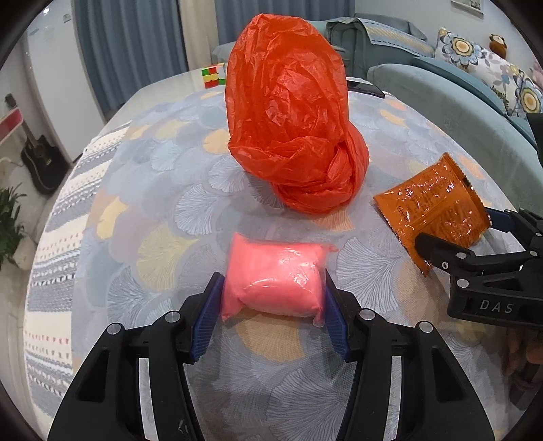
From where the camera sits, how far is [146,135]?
0.864ft

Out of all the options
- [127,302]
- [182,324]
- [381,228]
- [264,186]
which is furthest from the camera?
[264,186]

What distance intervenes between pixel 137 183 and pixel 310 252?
0.642ft

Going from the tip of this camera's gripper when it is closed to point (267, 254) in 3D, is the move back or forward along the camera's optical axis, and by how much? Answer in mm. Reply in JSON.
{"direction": "back", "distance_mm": 20}

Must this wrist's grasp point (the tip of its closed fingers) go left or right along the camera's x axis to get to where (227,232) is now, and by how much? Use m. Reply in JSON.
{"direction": "left", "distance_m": 0.031}

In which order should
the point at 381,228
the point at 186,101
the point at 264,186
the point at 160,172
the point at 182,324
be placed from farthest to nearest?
the point at 186,101, the point at 160,172, the point at 264,186, the point at 381,228, the point at 182,324

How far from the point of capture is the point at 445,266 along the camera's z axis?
0.306 feet

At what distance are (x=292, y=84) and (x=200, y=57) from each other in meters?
2.028

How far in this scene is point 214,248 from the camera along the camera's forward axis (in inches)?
5.54

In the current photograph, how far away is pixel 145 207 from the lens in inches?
6.66

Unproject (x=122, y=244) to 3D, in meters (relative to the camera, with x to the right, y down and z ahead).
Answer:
(-0.128, 0.017, 0.146)

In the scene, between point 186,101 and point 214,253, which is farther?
point 186,101

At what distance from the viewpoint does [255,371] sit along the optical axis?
9.2 centimetres

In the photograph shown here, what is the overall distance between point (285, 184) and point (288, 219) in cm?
3.7

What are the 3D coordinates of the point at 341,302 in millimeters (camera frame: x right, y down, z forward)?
(31, 35, 85)

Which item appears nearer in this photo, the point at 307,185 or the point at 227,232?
the point at 307,185

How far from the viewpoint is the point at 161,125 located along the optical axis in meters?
0.278

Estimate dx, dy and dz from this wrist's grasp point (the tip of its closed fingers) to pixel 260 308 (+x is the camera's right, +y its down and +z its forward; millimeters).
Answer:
(-5, 8, -30)

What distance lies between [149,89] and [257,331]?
2.864 ft

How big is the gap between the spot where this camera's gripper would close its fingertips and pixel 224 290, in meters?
0.036

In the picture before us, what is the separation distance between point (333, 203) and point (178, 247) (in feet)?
0.378

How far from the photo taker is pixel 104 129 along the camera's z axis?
37.1 centimetres

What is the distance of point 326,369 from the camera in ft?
0.295

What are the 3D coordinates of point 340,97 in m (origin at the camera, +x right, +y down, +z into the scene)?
(0.043, -0.080, 0.108)

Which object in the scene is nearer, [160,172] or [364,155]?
[364,155]

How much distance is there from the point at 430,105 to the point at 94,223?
3.609 ft

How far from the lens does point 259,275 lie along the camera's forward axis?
0.333ft
